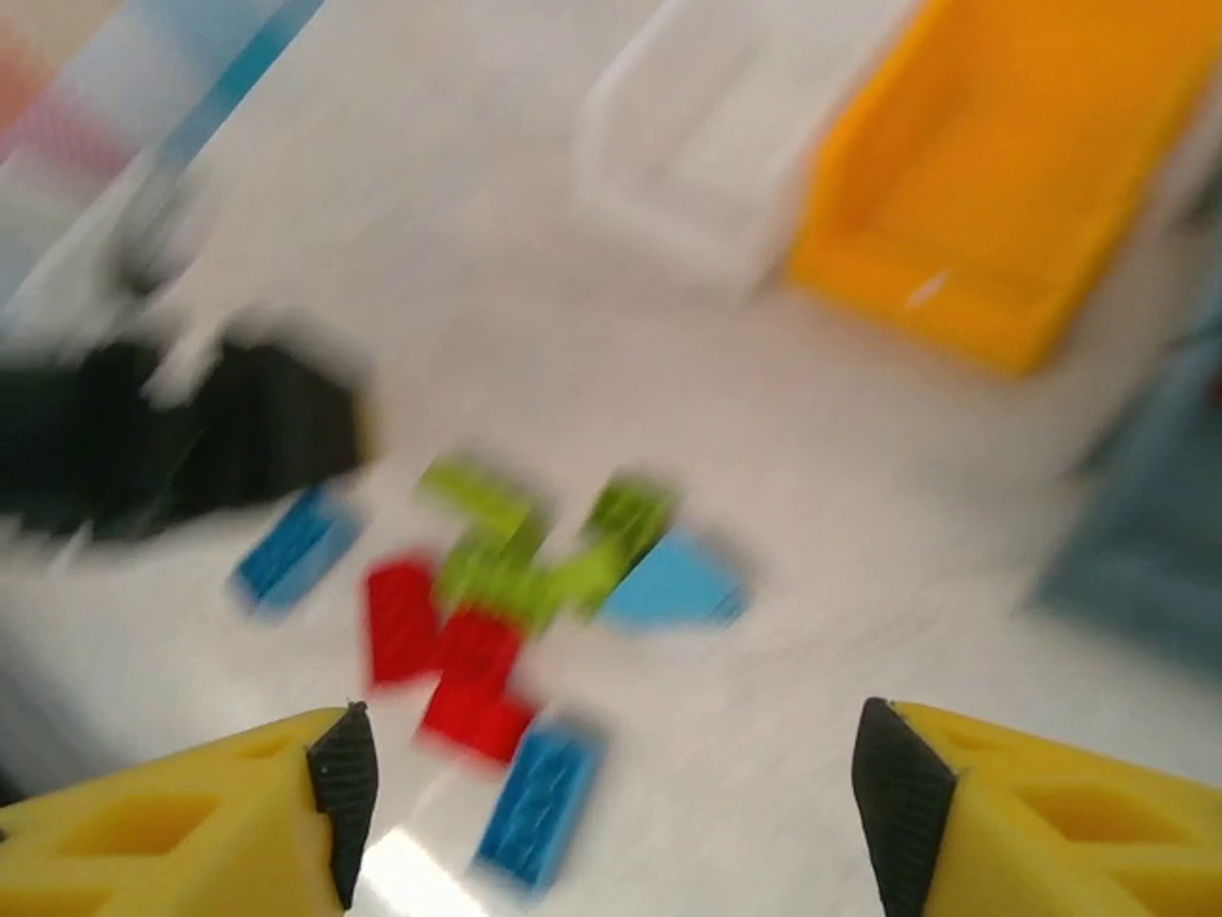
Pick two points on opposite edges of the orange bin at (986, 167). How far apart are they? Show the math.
Actual size ~ 12.4 cm
Opposite edges: (879, 70), (1133, 211)
Size in the image = sqrt((1133 - 879)**2 + (211 - 70)**2) = 291 px
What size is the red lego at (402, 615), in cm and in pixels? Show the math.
Actual size ~ 6.1 cm
Opposite edges: (402, 558), (402, 682)
Size in the image = 682 - 558 = 124 px
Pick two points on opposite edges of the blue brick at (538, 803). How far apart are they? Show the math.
Actual size ~ 3.5 cm
Opposite edges: (504, 789), (578, 819)
Size in the image = sqrt((578 - 504)**2 + (819 - 789)**2) = 80 px
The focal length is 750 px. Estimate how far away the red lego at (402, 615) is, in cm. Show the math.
Depth = focal length * actual size / size in the image = 750 * 6.1 / 124 = 36.9 cm
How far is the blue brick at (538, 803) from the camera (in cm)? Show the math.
Depth = focal length * actual size / size in the image = 750 * 3.5 / 80 = 32.8 cm
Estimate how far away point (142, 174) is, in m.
0.26
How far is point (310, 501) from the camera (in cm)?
40.9
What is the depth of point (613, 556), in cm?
34.1
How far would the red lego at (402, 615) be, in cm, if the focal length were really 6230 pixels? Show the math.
Depth = focal length * actual size / size in the image = 6230 * 6.1 / 124 = 306.5 cm
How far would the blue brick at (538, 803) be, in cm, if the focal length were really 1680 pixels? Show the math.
Depth = focal length * actual size / size in the image = 1680 * 3.5 / 80 = 73.5 cm
